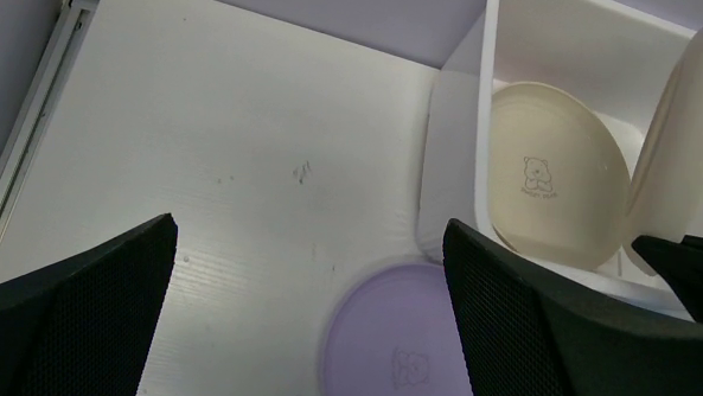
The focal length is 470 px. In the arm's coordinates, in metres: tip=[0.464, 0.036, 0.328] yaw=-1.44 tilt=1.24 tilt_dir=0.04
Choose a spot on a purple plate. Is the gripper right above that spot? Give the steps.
Purple plate: at (396, 391)
Going straight down, the gripper lands at: (236, 298)
Offset right in the picture ~ 0.157 m
Offset up in the picture ~ -0.082 m
Picture right, in the arm's axes = (cos(yaw), sin(yaw)) = (cos(-1.44), sin(-1.44)) = (0.130, -0.991)
Picture up, in the arm's axes = (-sin(yaw), cos(yaw)) = (0.991, 0.130)
Move = offset right * picture right + offset up * picture up = 0.157 * (0.130, -0.991) + (-0.082) * (0.991, 0.130) = (-0.061, -0.166) m
Goal = tip + move = (0.464, 0.036) + (-0.061, -0.166) = (0.403, -0.130) m
Distance to move = sqrt((-0.061)**2 + (-0.166)**2) = 0.177 m
Lined up (within 0.02 m)? 0.177 >= 0.02, so no
